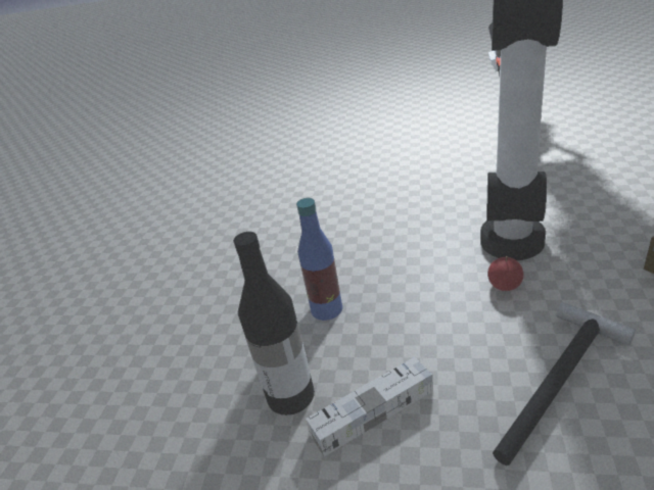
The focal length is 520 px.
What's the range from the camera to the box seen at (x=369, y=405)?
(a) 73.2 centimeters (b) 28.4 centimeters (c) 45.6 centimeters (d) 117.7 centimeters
(a)

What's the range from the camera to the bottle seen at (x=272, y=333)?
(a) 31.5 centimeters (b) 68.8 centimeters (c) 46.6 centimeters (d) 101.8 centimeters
(b)

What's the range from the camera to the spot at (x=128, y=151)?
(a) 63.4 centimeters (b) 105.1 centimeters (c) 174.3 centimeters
(c)

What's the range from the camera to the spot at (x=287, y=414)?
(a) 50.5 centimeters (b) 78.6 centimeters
(b)

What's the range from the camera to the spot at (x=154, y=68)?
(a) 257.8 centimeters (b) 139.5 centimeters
(a)

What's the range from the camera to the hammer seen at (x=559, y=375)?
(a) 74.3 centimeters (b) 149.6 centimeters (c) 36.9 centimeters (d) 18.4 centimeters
(a)

